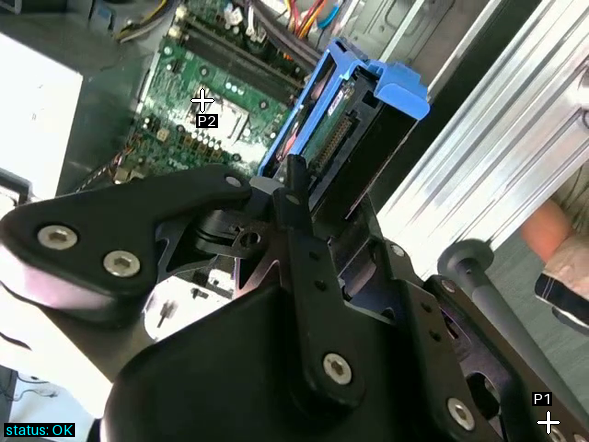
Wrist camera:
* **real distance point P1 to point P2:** 41.3 cm
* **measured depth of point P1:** 8.1 cm
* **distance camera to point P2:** 41.5 cm
